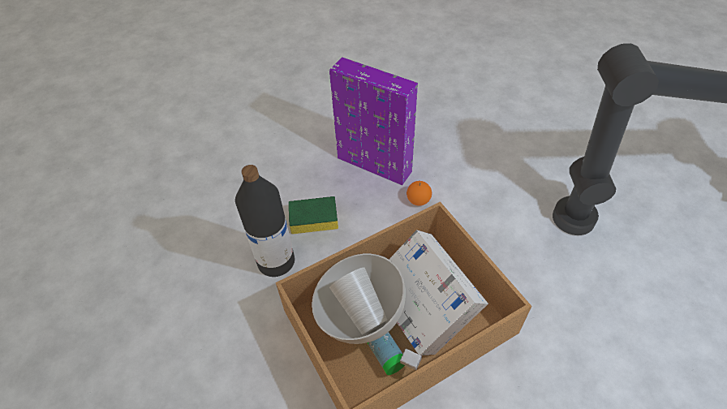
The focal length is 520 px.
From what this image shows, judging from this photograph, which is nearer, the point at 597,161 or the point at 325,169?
the point at 597,161

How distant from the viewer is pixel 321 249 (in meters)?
1.229

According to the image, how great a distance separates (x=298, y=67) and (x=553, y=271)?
100.0cm

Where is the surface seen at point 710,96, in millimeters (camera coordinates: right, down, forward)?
(646, -200, 970)

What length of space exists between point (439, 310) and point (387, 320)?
0.109 m

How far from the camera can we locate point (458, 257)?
46.15 inches

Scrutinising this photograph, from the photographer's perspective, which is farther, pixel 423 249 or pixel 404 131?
pixel 404 131

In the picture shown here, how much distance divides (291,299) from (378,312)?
209 mm

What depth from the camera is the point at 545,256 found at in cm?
119.8

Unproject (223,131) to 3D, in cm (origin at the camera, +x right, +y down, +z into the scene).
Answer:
(-40.1, -20.8, 149.1)

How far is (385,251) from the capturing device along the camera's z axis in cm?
116.4

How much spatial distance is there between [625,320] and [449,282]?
40.8cm

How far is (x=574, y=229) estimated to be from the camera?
1.213m

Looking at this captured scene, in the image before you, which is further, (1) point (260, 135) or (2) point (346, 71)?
(1) point (260, 135)

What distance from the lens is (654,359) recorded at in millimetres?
1041

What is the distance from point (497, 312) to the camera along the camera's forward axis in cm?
111.1

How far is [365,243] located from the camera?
109.6 cm
